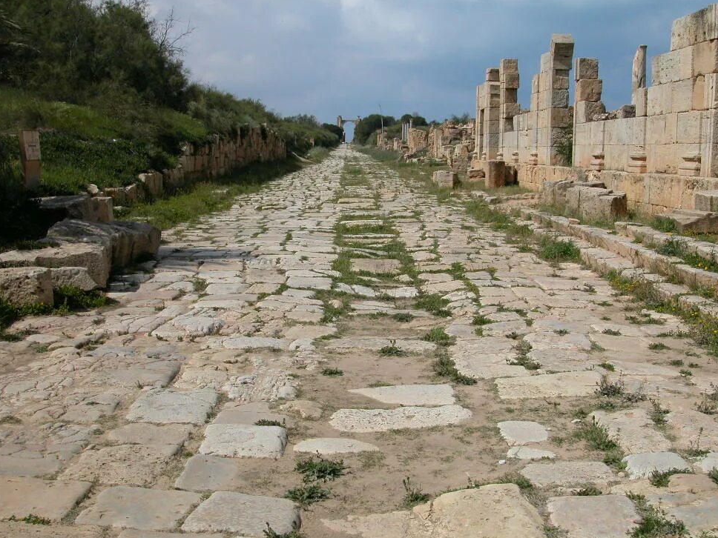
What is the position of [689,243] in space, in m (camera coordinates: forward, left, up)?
(8.72, -4.02, 0.31)

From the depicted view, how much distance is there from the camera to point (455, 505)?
339 centimetres

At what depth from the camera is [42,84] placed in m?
19.1

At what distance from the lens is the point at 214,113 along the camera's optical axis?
26.1 metres

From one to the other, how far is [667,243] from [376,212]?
823cm

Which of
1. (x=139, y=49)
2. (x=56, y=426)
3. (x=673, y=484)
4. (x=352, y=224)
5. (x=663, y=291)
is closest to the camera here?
(x=673, y=484)

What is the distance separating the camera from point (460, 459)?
3.99 m

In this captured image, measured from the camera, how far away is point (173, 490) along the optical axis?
11.7ft

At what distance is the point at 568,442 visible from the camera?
414 cm

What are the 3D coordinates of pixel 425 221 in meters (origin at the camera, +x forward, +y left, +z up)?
(14.65, -1.36, 0.96)

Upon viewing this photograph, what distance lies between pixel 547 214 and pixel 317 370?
9.27 meters

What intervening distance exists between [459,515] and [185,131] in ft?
63.9

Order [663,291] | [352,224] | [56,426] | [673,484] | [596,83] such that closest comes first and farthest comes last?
[673,484] → [56,426] → [663,291] → [352,224] → [596,83]

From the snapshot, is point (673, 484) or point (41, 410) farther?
point (41, 410)

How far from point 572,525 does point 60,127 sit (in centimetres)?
1547

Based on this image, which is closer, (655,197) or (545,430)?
(545,430)

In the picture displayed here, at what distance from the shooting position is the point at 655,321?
6791 mm

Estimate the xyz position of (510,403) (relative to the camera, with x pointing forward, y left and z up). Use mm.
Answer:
(4801, -1016, -902)

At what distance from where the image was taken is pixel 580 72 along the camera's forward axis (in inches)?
663

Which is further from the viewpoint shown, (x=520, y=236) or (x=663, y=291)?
(x=520, y=236)

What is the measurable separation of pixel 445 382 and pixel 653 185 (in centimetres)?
837

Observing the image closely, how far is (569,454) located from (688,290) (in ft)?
14.0

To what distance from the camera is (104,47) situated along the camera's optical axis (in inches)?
846
